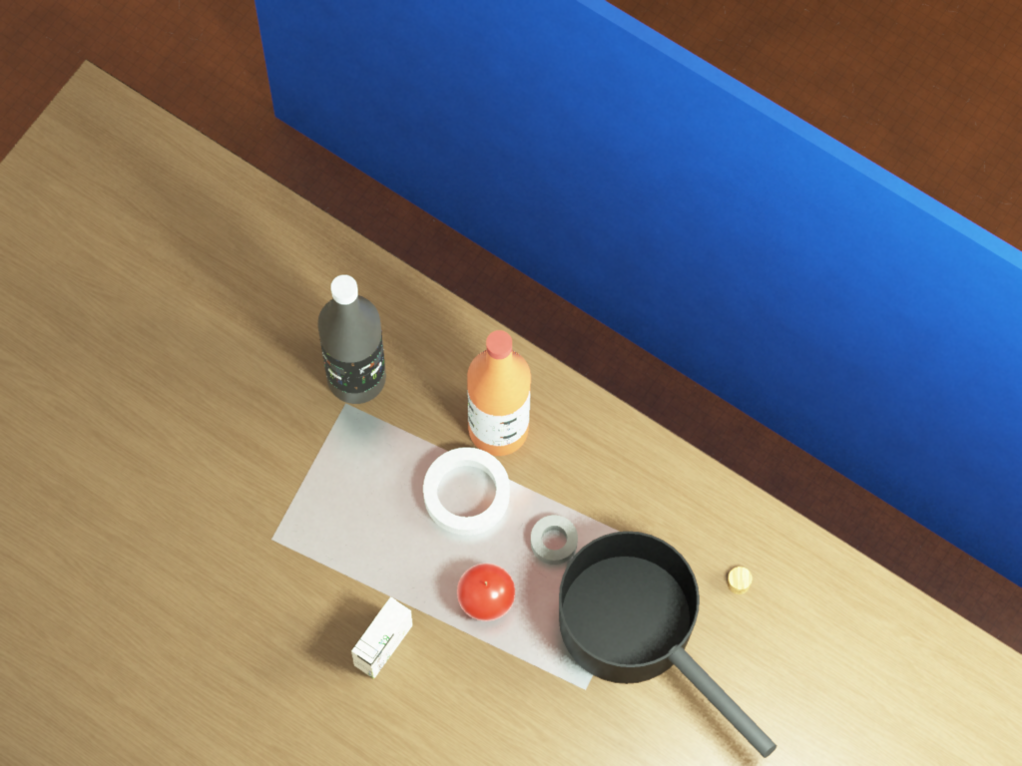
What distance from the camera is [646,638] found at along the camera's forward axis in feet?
10.546

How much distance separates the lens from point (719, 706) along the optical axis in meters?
3.081

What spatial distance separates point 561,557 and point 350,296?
0.444 m

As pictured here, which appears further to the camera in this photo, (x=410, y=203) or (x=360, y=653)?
(x=410, y=203)

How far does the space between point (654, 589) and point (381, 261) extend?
56.2cm

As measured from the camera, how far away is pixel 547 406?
10.904 ft

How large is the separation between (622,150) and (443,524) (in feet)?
2.103

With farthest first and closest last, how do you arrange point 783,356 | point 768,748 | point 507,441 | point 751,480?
point 751,480 → point 783,356 → point 507,441 → point 768,748

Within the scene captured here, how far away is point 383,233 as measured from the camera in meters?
4.239

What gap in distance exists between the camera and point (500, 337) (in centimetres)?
303.3

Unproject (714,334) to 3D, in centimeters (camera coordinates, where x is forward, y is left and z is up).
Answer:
(393.8, -30.7, 7.3)

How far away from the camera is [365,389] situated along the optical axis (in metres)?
3.280

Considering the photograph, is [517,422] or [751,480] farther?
[751,480]

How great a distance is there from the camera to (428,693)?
3.193 metres

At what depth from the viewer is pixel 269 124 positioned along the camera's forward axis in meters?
4.306

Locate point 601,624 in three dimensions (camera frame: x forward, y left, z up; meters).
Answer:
(3.220, -0.112, -0.299)

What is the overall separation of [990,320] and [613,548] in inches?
22.58

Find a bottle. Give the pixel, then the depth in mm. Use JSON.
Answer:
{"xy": [351, 344], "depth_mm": 3139}
